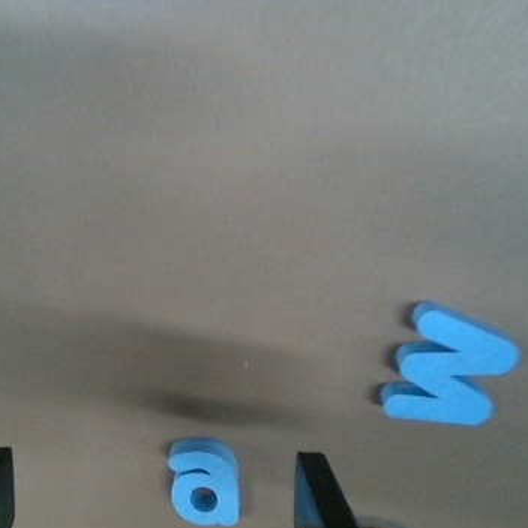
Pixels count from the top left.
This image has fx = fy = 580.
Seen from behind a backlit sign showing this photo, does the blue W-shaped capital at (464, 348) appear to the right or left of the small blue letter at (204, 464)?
left
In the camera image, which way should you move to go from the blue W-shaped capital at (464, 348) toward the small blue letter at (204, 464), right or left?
left
